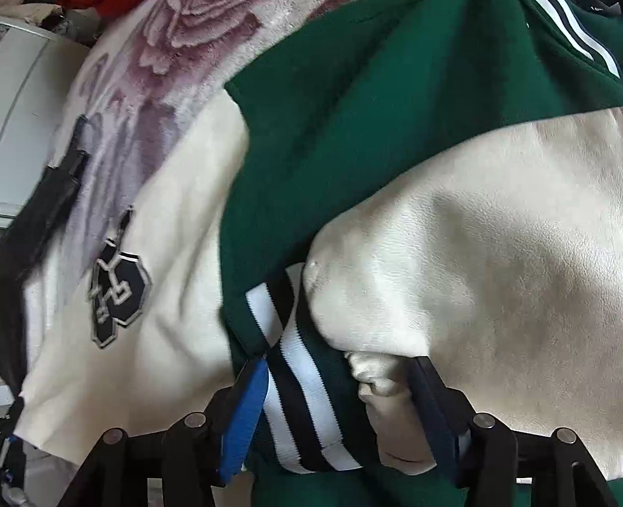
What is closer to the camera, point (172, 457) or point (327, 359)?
point (172, 457)

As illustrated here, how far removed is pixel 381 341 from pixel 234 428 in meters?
0.057

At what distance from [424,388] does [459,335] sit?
2.4 cm

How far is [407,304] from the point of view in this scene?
9.8cm

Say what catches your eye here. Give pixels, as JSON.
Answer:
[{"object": "varsity jacket", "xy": [362, 118]}]

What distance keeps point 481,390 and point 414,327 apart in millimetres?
36

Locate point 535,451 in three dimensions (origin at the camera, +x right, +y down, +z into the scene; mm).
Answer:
(59, 51, 49)

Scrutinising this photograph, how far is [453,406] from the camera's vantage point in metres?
0.071

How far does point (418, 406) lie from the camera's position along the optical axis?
3.29 inches

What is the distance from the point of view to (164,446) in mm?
59

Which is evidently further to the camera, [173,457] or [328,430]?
[328,430]

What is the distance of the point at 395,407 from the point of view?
0.092 meters

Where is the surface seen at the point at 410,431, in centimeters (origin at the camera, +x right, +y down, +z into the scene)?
(3.5, 6.2, 8.8)

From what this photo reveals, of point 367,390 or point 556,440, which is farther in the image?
point 367,390

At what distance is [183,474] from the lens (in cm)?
5.0

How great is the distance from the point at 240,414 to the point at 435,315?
0.074m

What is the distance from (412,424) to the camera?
8.8 centimetres

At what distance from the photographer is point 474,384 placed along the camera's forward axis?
88 millimetres
